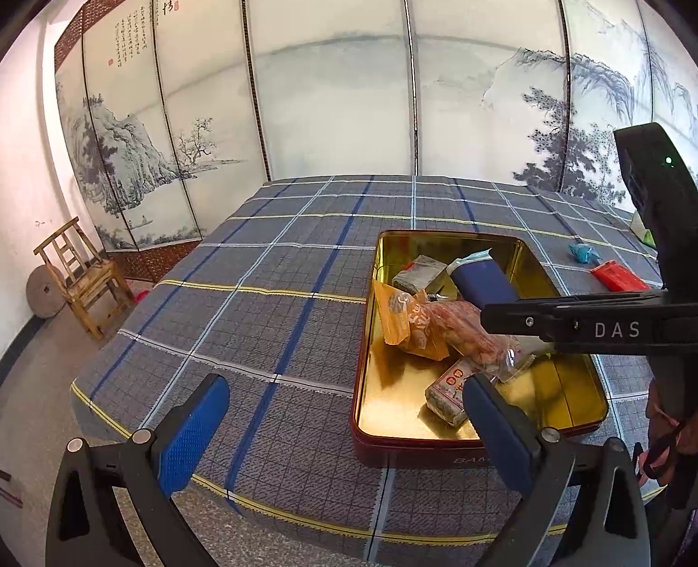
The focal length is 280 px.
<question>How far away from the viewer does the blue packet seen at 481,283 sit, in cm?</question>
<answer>23.9 cm</answer>
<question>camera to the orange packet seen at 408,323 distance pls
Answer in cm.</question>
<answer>21.2 cm</answer>
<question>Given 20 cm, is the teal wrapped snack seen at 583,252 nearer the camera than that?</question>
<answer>no</answer>
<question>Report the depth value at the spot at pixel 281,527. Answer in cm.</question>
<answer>12.4 cm</answer>
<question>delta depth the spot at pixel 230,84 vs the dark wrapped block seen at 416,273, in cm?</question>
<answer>43.6 cm</answer>
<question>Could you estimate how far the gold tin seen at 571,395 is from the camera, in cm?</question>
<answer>16.2 cm</answer>
